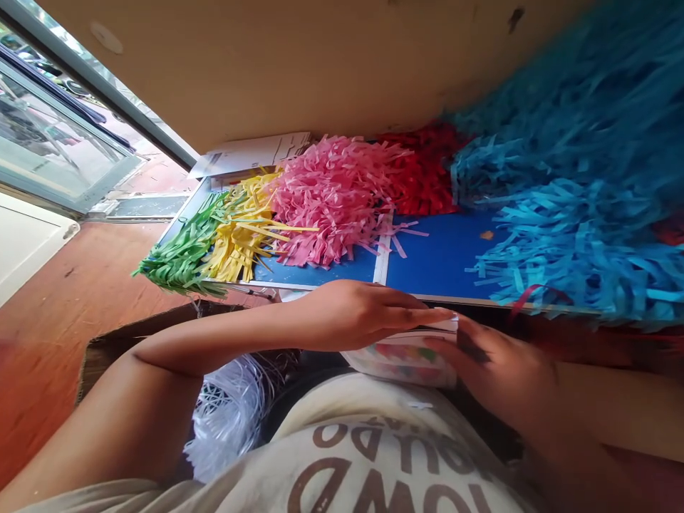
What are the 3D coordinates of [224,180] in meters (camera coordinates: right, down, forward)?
(-0.352, -0.302, 0.670)

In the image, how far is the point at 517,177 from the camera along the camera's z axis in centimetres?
40.8

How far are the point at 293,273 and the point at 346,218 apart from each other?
0.18 metres

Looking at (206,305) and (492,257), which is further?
(206,305)

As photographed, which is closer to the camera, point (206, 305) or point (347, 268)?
point (347, 268)

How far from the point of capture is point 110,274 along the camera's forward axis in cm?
128.5

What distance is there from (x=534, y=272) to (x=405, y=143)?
1.517 ft

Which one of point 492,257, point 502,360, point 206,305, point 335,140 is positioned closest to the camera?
point 502,360

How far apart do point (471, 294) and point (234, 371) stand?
1.671ft

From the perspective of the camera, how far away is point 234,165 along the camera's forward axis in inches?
25.67

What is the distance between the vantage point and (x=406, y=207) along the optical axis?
1.553 ft

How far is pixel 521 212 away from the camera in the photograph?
0.39 m

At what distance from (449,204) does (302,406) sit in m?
0.54

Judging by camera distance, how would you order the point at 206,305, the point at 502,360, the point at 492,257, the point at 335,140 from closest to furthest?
1. the point at 502,360
2. the point at 492,257
3. the point at 335,140
4. the point at 206,305

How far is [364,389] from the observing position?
1.131ft

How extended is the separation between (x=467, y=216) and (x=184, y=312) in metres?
0.72

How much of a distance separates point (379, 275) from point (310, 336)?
25.0 cm

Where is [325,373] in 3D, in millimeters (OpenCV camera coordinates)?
(-30, 284, 409)

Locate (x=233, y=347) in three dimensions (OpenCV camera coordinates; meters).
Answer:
(-0.103, 0.115, 0.212)

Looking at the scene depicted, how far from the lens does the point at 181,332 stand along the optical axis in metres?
0.24

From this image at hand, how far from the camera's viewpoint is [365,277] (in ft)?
1.36

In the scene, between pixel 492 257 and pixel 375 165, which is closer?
pixel 492 257

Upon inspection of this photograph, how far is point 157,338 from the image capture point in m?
0.25
